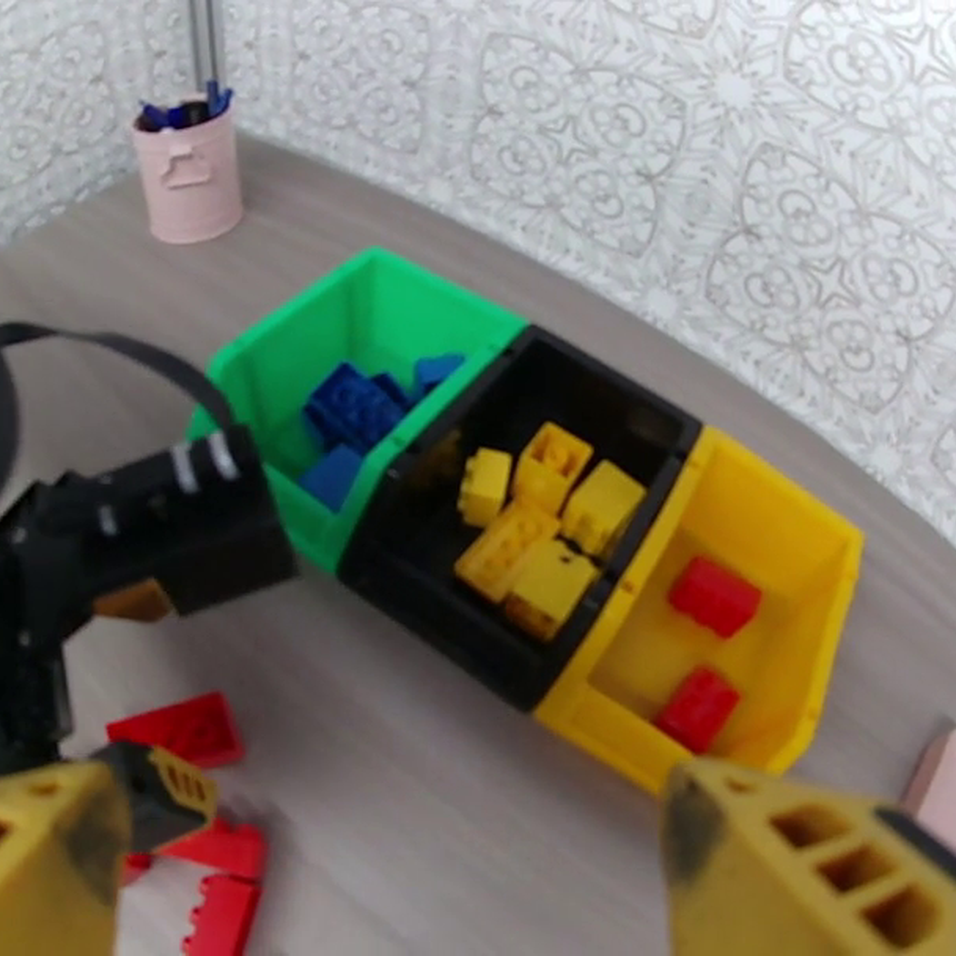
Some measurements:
Q1. If you faced the camera, which of your ears, right or left, would be farther from the yellow bin at x=735, y=513? Return JSON.
A1. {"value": "right"}

Q2. Would panning the wrist camera slightly right bring the small blue brick at x=334, y=463 nearer the image centre? Return JSON.
A2. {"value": "no"}

